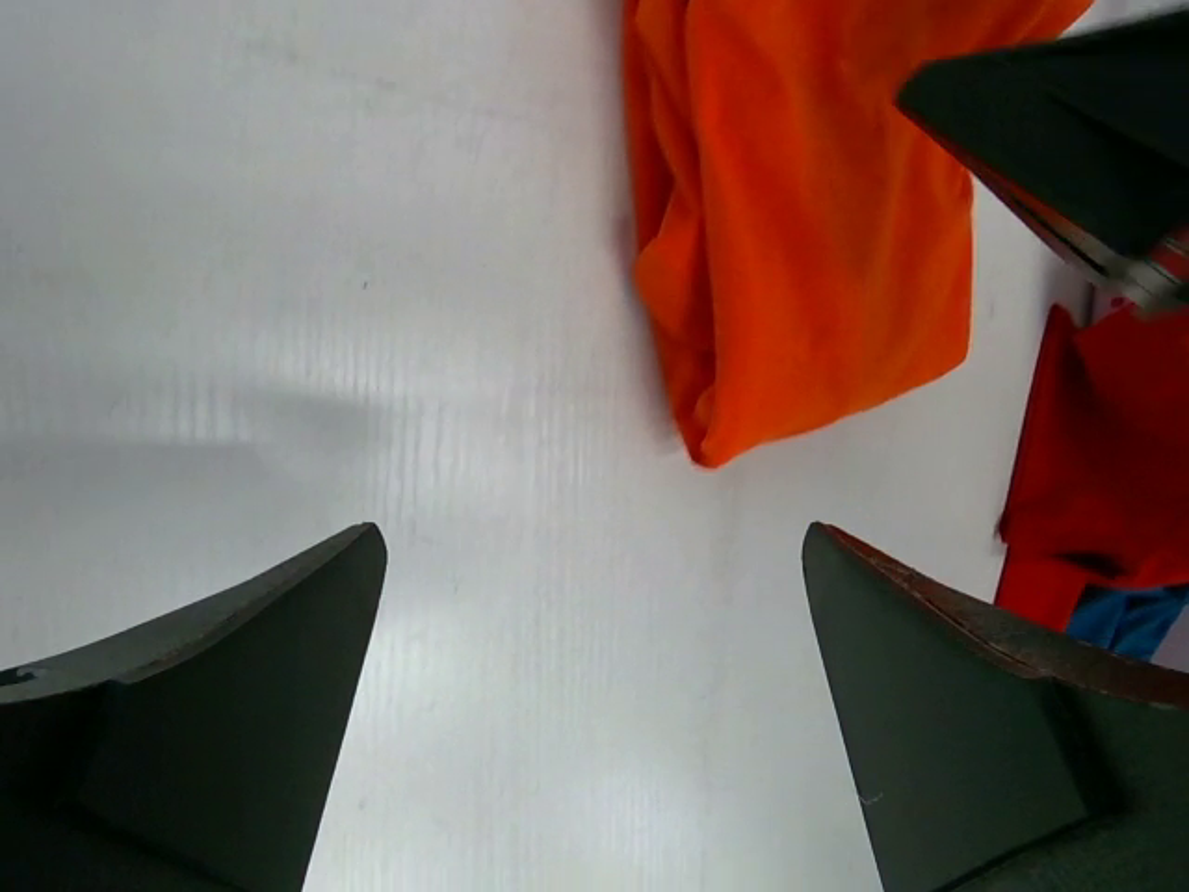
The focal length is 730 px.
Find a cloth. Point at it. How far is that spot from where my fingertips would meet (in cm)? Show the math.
Where the fingertips would meet: pixel (573, 548), depth ≈ 14.9 cm
Cloth: pixel (1097, 515), depth ≈ 44.8 cm
Ahead = object depth − fingertip depth = 44.8 − 14.9 = 29.9 cm
Right of the fingertips ≈ 32.8 cm
Down from the fingertips ≈ 1.4 cm
Straight-line distance = √(ahead² + right² + down²) = √(29.9² + 32.8² + 1.4²) = 44.4 cm
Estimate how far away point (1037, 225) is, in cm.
21.3
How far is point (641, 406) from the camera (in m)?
0.276
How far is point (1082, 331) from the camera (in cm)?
44.6
